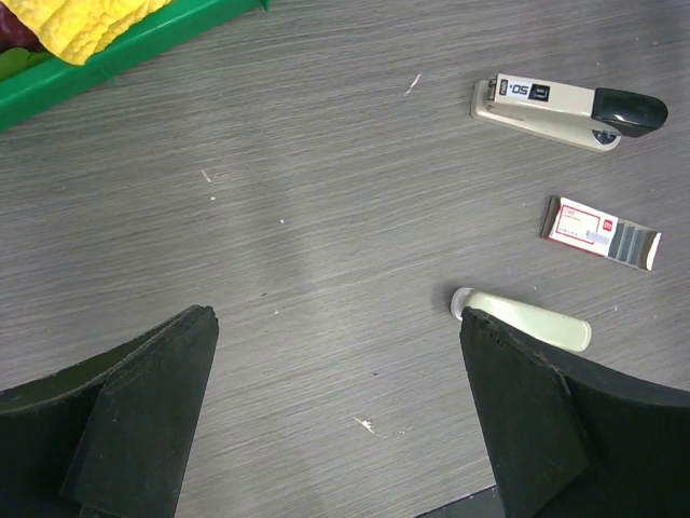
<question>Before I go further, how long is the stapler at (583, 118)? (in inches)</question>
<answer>5.9 in</answer>
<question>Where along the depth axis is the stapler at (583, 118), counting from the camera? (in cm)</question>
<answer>34.1 cm</answer>
